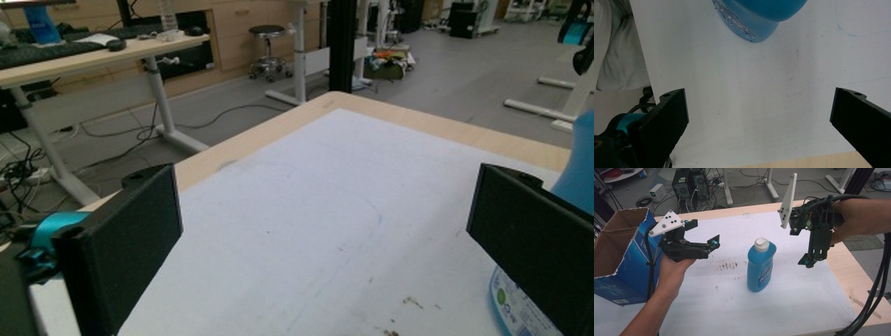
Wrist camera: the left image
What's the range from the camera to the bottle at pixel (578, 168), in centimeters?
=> approximately 15.5 cm
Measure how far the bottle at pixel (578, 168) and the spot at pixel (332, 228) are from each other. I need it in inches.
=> approximately 7.5 in
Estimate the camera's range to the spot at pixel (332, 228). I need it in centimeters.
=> approximately 29.9 cm
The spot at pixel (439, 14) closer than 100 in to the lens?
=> no
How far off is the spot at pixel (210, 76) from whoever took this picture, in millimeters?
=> approximately 2715 mm
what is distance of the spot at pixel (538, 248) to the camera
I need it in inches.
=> approximately 2.9 in
